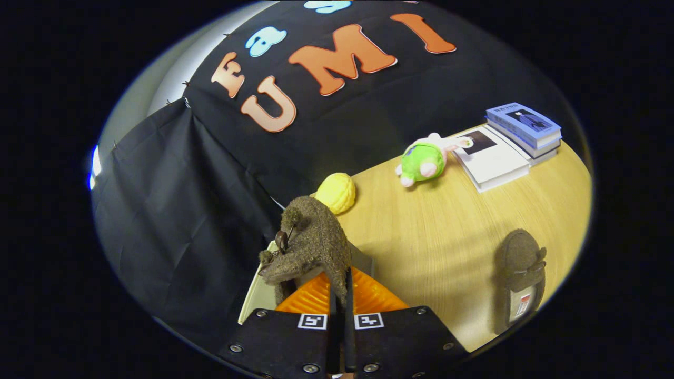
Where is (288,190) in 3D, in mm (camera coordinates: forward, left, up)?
(1120, 360, 47)

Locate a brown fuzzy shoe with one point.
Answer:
(310, 244)

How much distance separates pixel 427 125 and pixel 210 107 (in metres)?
1.30

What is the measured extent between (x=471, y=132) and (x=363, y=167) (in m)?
0.55

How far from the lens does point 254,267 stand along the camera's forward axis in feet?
2.81

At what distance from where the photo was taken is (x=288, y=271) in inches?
4.54

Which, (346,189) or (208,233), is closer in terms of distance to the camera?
(346,189)

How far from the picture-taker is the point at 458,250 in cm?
26.1

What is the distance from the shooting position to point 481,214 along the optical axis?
0.28 metres

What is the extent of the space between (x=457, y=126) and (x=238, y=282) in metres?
1.42

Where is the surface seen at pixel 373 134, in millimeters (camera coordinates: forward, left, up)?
(723, -142, 320)

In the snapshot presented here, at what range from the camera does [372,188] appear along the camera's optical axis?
0.62 metres

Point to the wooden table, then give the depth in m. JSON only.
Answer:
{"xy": [437, 247], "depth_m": 0.298}

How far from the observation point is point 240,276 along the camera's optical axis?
2.484 ft

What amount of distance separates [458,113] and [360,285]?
2.584 ft

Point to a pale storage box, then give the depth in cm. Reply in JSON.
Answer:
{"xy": [258, 292], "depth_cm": 28.0}

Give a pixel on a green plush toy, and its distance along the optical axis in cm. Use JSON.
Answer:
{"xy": [424, 160], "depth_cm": 37.9}

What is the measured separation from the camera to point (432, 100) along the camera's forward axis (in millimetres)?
526

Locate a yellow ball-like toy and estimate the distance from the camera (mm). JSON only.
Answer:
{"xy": [337, 192], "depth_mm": 567}

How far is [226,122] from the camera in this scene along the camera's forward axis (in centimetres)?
83.0

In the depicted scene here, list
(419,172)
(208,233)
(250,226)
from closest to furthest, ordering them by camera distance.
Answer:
1. (419,172)
2. (208,233)
3. (250,226)

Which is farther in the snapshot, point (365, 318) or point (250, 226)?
point (250, 226)
